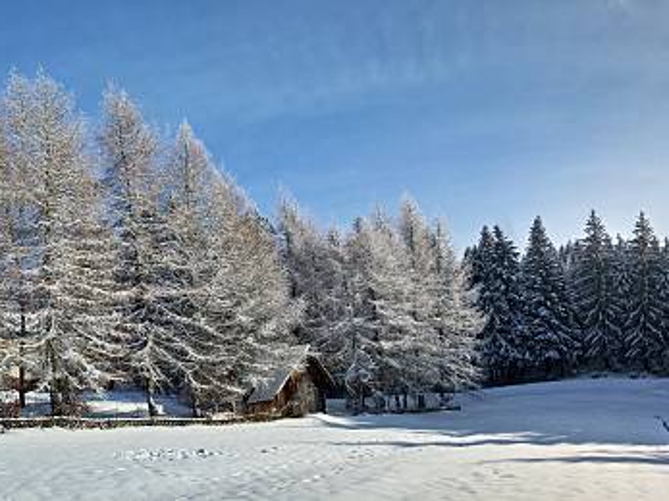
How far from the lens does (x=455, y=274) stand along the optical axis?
55.3 metres

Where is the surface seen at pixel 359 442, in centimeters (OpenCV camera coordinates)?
(85, 644, 2608)

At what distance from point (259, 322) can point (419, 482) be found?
2384cm

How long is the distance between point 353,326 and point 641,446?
69.5ft

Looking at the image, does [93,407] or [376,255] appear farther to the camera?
[376,255]

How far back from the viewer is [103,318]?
30.4 m

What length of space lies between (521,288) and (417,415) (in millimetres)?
32396

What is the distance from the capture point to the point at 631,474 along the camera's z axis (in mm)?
17777

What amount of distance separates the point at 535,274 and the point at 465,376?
26416 mm

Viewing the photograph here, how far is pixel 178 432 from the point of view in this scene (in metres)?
28.3

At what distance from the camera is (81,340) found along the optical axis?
1190 inches

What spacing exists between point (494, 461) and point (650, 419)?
2430cm

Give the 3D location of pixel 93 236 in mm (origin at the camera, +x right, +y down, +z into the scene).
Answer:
(-9887, -592, 32393)

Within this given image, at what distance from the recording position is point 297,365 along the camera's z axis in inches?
1627

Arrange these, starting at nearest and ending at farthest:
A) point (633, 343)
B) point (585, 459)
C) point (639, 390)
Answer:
point (585, 459) < point (639, 390) < point (633, 343)

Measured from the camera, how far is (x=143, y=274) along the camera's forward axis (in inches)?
1340

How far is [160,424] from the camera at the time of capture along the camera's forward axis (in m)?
31.1

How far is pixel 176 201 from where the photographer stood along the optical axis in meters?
36.2

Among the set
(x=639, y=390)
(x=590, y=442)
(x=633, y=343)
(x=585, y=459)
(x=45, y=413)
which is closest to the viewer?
(x=585, y=459)

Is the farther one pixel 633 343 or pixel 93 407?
pixel 633 343

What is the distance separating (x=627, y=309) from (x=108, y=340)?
2215 inches

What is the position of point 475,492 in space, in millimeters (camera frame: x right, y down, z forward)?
(2624, 4504, 14385)
